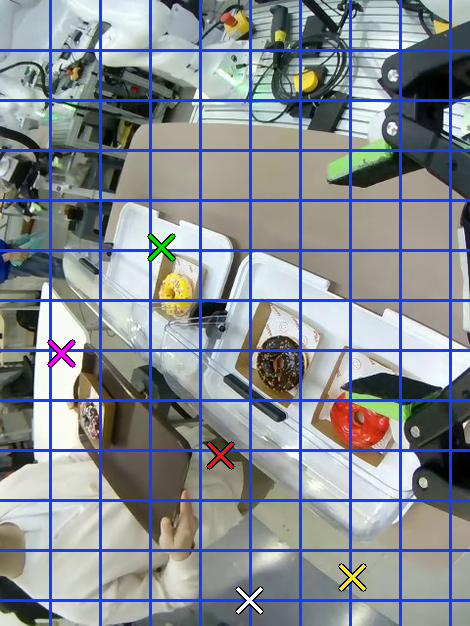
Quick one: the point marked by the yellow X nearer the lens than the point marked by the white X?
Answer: yes
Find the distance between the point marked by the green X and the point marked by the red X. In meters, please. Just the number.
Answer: 0.541
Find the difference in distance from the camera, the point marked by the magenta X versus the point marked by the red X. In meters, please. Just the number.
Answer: 0.492
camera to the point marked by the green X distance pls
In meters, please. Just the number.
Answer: 0.836
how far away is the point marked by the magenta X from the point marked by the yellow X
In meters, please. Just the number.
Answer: 1.706
